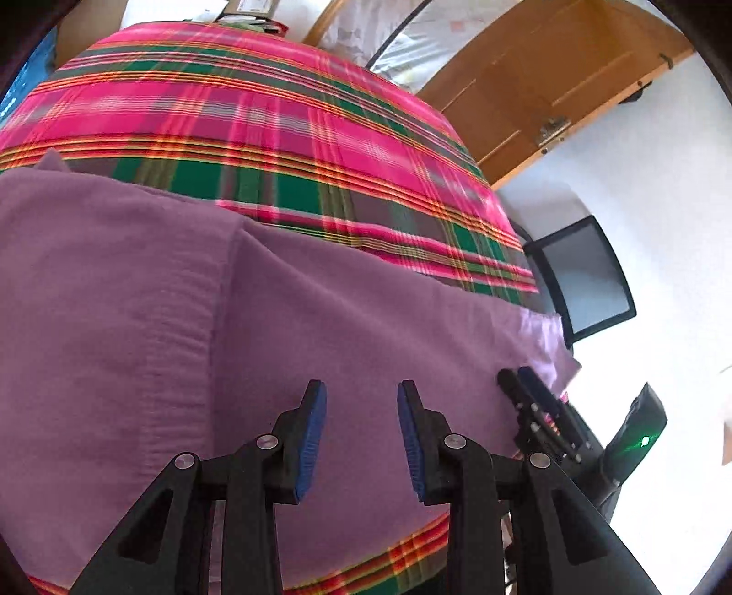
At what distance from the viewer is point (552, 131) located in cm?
67.5

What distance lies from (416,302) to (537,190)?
1.25 m

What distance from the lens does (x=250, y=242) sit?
126 mm

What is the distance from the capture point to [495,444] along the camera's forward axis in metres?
0.20

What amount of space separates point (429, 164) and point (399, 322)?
0.28 meters

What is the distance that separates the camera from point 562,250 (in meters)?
0.88

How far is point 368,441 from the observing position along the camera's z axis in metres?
0.14

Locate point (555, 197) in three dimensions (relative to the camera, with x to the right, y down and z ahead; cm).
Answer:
(82.7, -51.2, 94.3)

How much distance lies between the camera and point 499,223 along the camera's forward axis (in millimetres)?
398

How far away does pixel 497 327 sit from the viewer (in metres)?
0.24

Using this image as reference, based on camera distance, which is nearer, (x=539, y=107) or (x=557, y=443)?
(x=557, y=443)

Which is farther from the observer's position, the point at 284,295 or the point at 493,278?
the point at 493,278

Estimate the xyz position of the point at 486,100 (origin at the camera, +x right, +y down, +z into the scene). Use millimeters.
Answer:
(563, -997, 941)

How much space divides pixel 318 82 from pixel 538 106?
99.0cm

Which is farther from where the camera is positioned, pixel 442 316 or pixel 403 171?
pixel 403 171

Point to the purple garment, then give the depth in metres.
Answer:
(320, 321), 0.141 metres

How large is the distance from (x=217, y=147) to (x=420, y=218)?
195mm

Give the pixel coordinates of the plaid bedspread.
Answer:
(256, 115)

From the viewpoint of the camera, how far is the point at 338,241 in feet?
0.63
